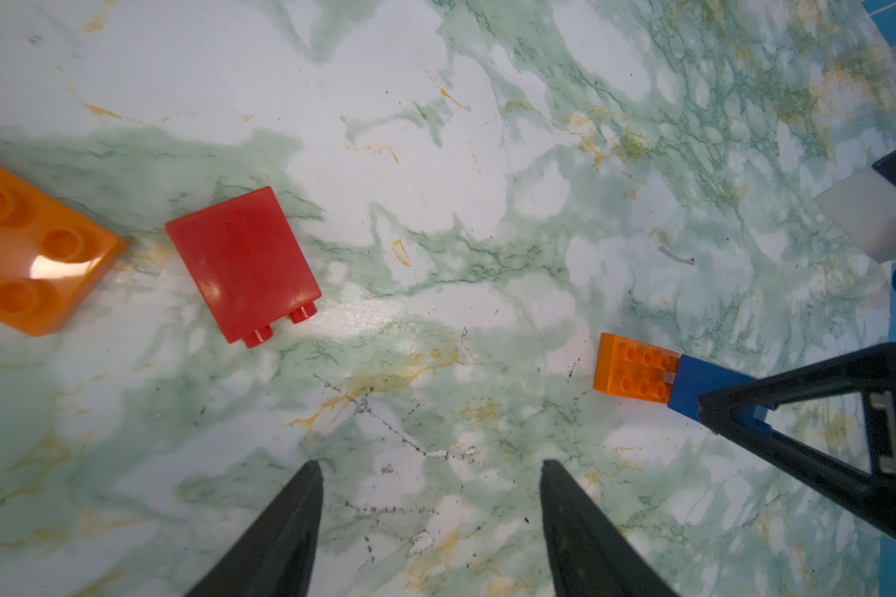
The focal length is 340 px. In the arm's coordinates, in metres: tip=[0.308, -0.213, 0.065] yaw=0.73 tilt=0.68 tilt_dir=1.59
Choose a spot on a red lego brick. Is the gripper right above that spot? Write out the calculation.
Red lego brick: pixel (243, 263)
Going straight down, the gripper lands at: (366, 419)
Gap right in the picture ≈ -0.046 m
Gap up in the picture ≈ 0.058 m
Picture right, in the arm's axes = (cos(yaw), sin(yaw)) = (cos(0.73), sin(0.73)) = (0.745, 0.667)
Picture up, in the arm's axes = (-sin(yaw), cos(yaw)) = (-0.667, 0.745)
Move = gap right × picture right + gap up × picture up = -0.046 × (0.745, 0.667) + 0.058 × (-0.667, 0.745) = (-0.073, 0.013) m
Goal = tip + move = (0.308, -0.213) + (-0.073, 0.013) = (0.235, -0.200) m
Distance to move = √((-0.073)² + 0.013²) = 0.074 m
Lined up (within 0.02 m)? 0.074 ≥ 0.02, so no
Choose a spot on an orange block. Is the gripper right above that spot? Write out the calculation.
Orange block: pixel (633, 368)
Going straight down, the gripper lands at: (366, 419)
Gap right in the picture ≈ 0.155 m
Gap up in the picture ≈ 0.007 m
Picture right, in the arm's axes = (cos(yaw), sin(yaw)) = (cos(0.73), sin(0.73)) = (0.745, 0.667)
Picture up, in the arm's axes = (-sin(yaw), cos(yaw)) = (-0.667, 0.745)
Move = gap right × picture right + gap up × picture up = 0.155 × (0.745, 0.667) + 0.007 × (-0.667, 0.745) = (0.111, 0.109) m
Goal = tip + move = (0.308, -0.213) + (0.111, 0.109) = (0.419, -0.104) m
Distance to move = √(0.111² + 0.109²) = 0.156 m
Lined up (within 0.02 m)? 0.156 ≥ 0.02, so no
